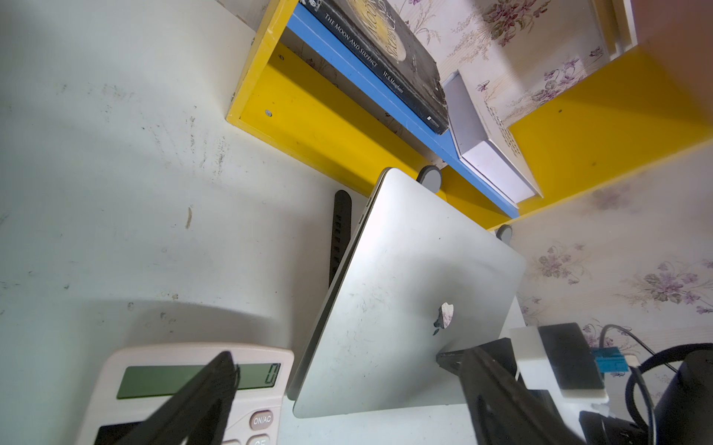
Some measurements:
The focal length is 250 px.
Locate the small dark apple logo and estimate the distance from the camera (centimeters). 443,320, 28.0 cm
